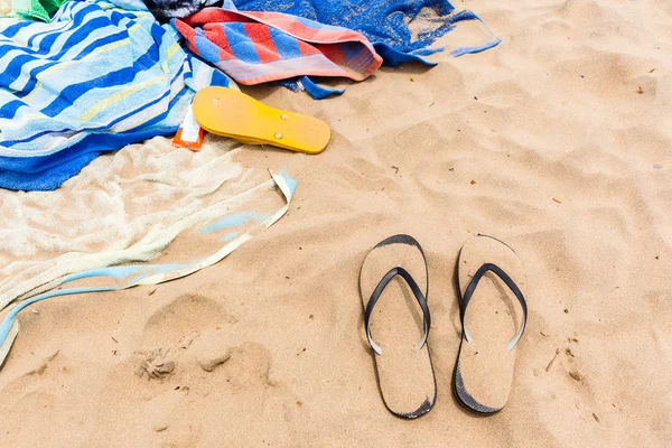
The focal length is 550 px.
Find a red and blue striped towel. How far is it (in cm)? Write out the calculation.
Location: (277, 46)
Opposite edges: (178, 30), (382, 59)
Span in the image = √((382 - 178)² + (59 - 30)²) = 206 px
Actual span ≈ 40.7 cm
Distance from the camera = focal length · actual span / span in the image = 550 · 40.7 / 206 = 108.7 cm
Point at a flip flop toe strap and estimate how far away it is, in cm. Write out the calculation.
Location: (380, 292)
Opposite edges: (379, 354), (408, 272)
Span in the image = √((408 - 379)² + (354 - 272)²) = 87 px
Actual span ≈ 11.8 cm
Distance from the camera = focal length · actual span / span in the image = 550 · 11.8 / 87 = 74.6 cm
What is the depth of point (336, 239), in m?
0.835
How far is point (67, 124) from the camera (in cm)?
92.0
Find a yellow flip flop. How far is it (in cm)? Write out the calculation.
Location: (258, 121)
Opposite edges: (193, 104), (328, 141)
Span in the image = √((328 - 193)² + (141 - 104)²) = 140 px
Actual span ≈ 24.7 cm
Distance from the camera = focal length · actual span / span in the image = 550 · 24.7 / 140 = 97.0 cm
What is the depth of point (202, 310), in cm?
75.9
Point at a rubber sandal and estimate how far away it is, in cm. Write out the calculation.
Location: (400, 325)
Opposite edges: (389, 238), (409, 417)
Span in the image = √((409 - 389)² + (417 - 238)²) = 180 px
Actual span ≈ 24.8 cm
Distance from the camera = focal length · actual span / span in the image = 550 · 24.8 / 180 = 75.8 cm
